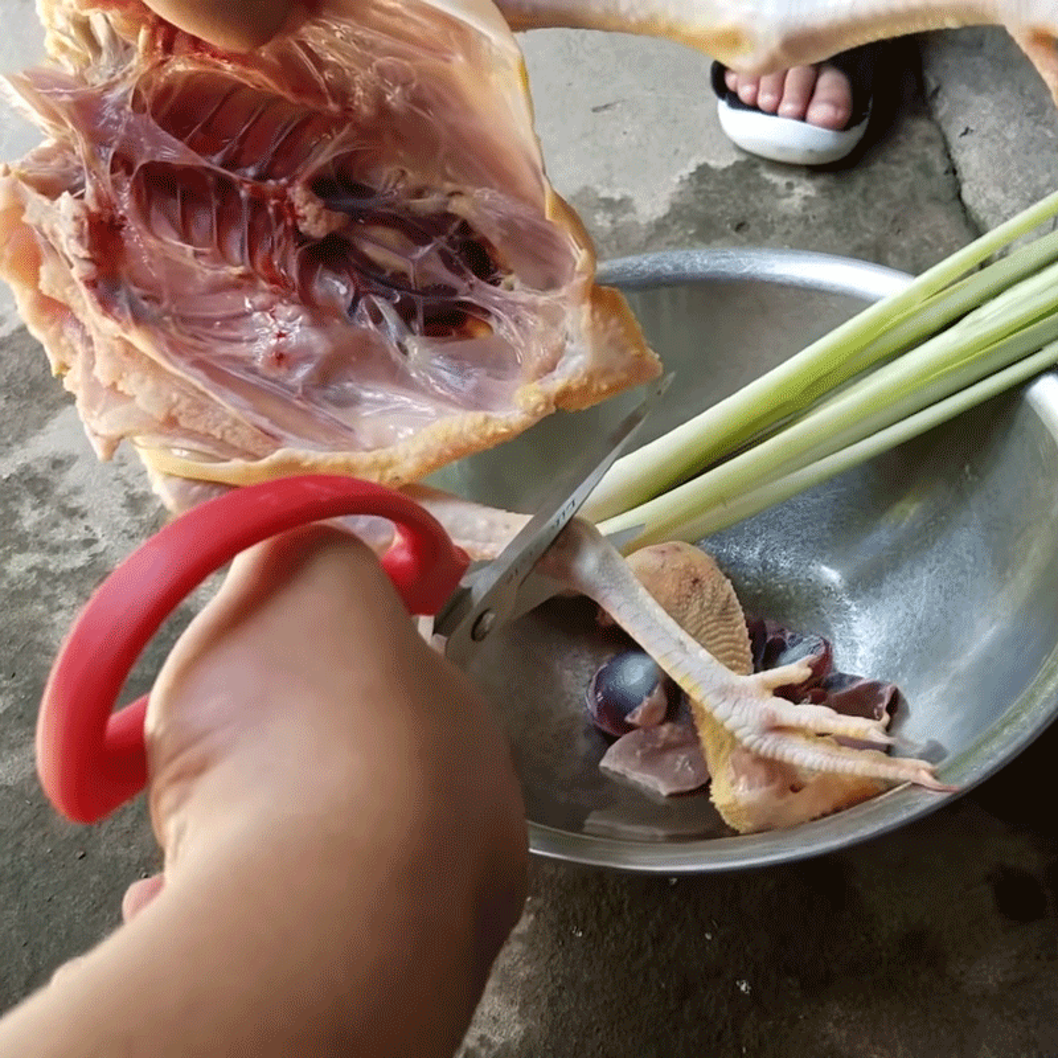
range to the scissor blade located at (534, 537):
519 millimetres
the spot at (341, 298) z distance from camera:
541 millimetres
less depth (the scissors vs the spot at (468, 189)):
the scissors
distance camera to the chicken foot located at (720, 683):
545 millimetres
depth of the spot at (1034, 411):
596 millimetres
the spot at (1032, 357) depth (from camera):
594 millimetres
